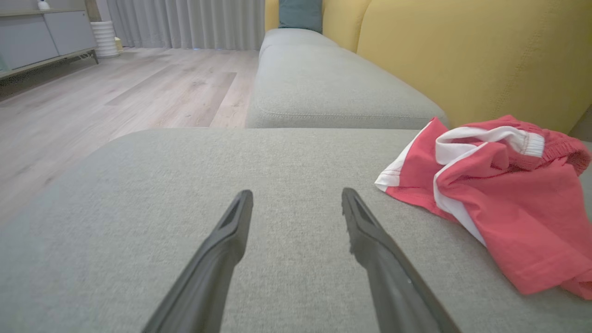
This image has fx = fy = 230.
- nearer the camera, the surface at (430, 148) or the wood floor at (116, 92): the surface at (430, 148)
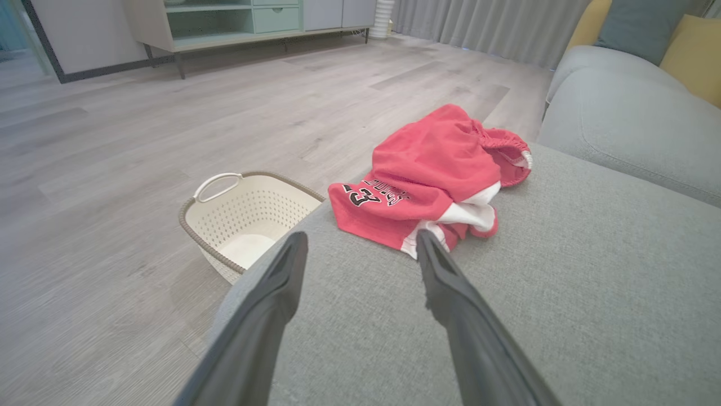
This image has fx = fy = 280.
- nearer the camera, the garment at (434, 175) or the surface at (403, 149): the garment at (434, 175)
